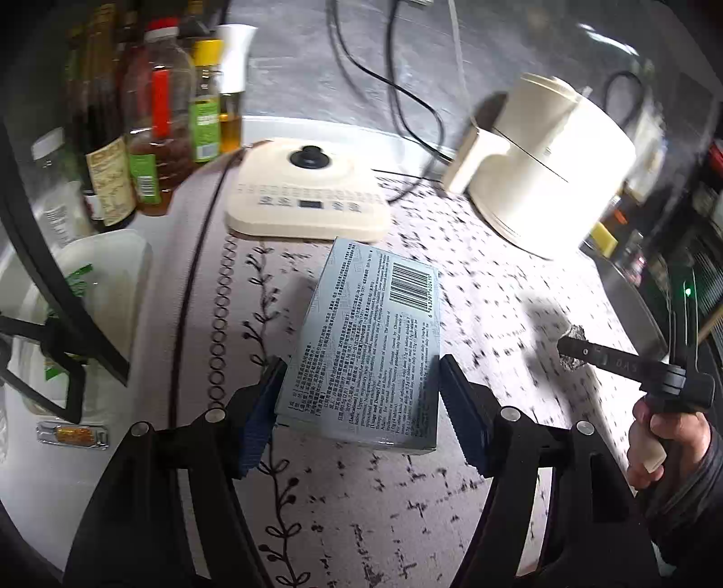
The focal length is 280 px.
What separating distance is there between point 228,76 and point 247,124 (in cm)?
11.5

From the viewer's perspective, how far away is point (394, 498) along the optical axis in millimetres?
136

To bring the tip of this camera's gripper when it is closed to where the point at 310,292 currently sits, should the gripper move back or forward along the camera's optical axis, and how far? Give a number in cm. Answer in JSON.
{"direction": "forward", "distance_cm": 9.7}

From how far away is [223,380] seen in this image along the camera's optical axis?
16.1 centimetres

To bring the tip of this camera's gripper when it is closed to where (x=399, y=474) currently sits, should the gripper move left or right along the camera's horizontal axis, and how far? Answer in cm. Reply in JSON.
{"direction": "right", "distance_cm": 2.5}

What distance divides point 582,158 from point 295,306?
0.38 meters

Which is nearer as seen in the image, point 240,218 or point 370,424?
point 370,424

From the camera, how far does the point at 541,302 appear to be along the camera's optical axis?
0.30m

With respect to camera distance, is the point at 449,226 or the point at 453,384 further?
the point at 449,226

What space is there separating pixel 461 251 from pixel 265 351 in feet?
0.82

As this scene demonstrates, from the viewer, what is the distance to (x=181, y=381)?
0.492 feet

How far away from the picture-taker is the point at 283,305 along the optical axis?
0.21 m

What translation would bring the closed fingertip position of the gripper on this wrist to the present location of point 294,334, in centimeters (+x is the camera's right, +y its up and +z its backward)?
(-4.8, 0.1, -6.8)

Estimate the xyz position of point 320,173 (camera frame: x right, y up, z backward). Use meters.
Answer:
(-0.049, 0.138, -0.311)

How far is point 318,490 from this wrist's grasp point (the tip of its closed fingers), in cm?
8.7

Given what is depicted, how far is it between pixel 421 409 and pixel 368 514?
9.2 cm

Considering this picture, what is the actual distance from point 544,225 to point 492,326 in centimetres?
19.2

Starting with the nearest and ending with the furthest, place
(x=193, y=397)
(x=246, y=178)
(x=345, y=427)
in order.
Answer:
1. (x=345, y=427)
2. (x=193, y=397)
3. (x=246, y=178)

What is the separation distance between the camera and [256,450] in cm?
7.0

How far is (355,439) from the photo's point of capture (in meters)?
0.09

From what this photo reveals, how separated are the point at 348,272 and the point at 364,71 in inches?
14.98

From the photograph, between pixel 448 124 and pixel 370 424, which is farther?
pixel 448 124

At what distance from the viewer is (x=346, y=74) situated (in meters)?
0.33

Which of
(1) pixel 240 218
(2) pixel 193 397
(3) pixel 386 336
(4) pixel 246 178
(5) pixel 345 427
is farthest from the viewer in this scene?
(4) pixel 246 178

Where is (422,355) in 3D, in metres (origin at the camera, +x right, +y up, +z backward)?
(0.027, -0.029, -0.118)

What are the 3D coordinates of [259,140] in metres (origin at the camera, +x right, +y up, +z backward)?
(-0.147, 0.214, -0.342)

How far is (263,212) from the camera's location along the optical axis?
0.24 m
